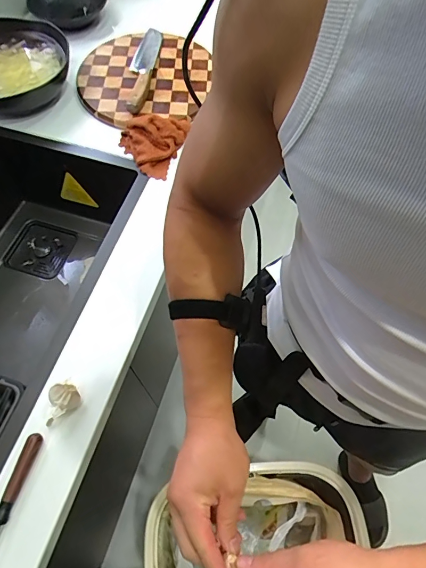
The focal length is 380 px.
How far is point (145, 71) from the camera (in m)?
0.840
